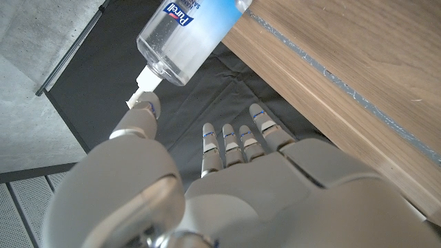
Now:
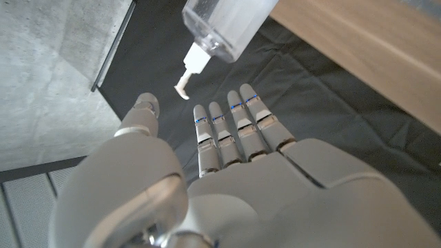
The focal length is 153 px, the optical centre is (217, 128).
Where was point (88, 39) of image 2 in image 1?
[39, 39]
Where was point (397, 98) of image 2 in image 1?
[317, 124]
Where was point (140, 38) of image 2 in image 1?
[103, 47]
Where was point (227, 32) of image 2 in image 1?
[174, 62]
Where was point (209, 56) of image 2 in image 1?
[160, 79]
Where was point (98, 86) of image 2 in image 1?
[47, 90]
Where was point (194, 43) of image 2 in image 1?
[146, 66]
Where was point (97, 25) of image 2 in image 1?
[53, 26]
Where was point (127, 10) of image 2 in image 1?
[91, 17]
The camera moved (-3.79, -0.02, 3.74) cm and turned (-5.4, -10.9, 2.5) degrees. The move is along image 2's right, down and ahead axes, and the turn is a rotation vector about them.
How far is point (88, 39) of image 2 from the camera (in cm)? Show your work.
In image 1: (39, 39)
Lens distortion: small, but non-square pixels can throw off triangulation
Depth: about 85.2 cm
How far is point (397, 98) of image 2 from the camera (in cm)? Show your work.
In image 1: (317, 124)
Lens distortion: small
Without the rotation = (317, 124) rotated by (5.4, 10.9, -2.5) degrees = (366, 102)
Disparity in x = 366 - 397 = -31 px
Pixels from centre = 366 - 217 = 149 px
Depth = (focal length * move right - pixels from centre * move ahead) / disparity = (153 * (-3.79) - 149 * 3.74) / (-31) = (-579.87 - 557.26) / (-31) = -1137.13 / (-31) = 36.7 cm
